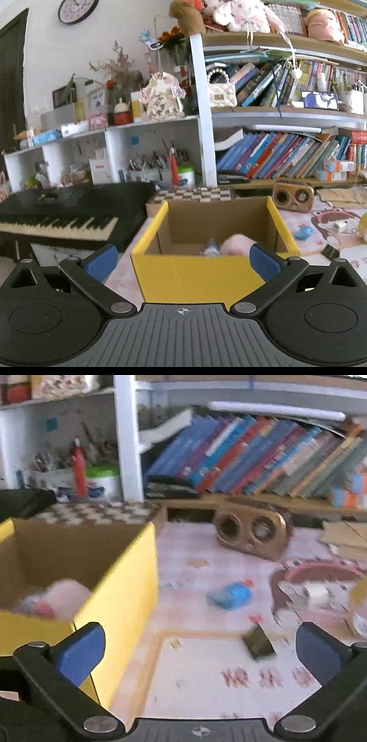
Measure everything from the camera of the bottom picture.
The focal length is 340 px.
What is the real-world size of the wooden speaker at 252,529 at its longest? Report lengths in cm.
14.2
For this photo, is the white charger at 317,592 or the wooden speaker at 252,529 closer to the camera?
white charger
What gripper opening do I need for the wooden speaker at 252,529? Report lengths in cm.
8.6
